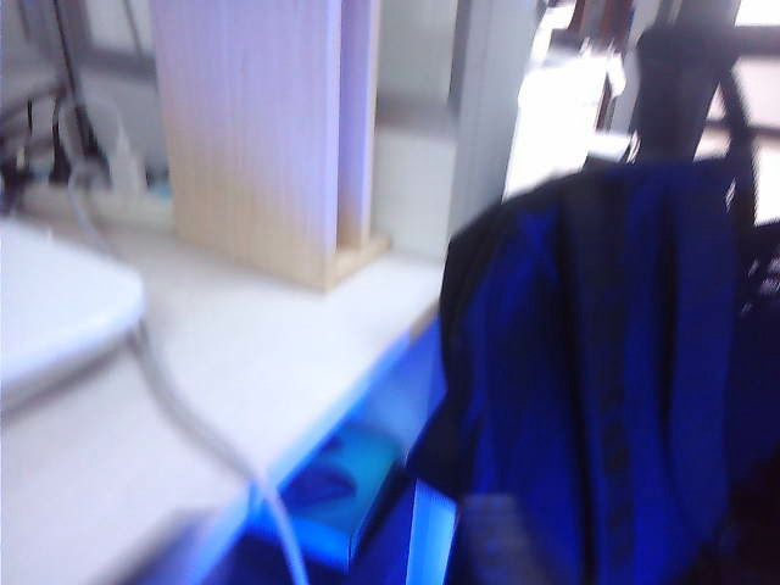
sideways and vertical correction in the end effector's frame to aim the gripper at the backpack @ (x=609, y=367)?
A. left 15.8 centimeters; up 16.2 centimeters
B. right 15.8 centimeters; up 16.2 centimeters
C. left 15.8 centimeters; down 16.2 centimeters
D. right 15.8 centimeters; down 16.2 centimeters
D. right 15.8 centimeters; down 16.2 centimeters
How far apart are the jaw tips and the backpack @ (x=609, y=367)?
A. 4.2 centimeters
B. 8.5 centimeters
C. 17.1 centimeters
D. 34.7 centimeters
D. 34.7 centimeters
